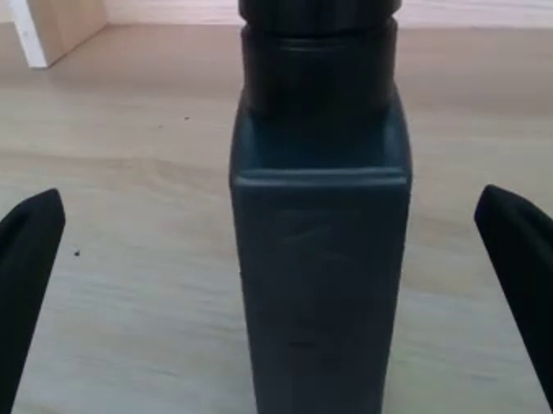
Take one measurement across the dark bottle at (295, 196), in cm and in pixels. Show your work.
Actual span ~ 3.2 cm
Edge pixels: (232, 196), (408, 196)
Span in pixels = 408 - 232 = 176 px
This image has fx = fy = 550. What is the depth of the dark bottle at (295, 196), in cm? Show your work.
Distance from the camera = focal length * actual span / span in pixels = 550 * 3.2 / 176 = 10.0 cm
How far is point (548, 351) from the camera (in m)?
0.096
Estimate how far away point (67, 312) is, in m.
0.217
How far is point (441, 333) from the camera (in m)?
0.192
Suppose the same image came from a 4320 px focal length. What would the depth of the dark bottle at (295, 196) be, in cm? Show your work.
Distance from the camera = focal length * actual span / span in pixels = 4320 * 3.2 / 176 = 78.5 cm
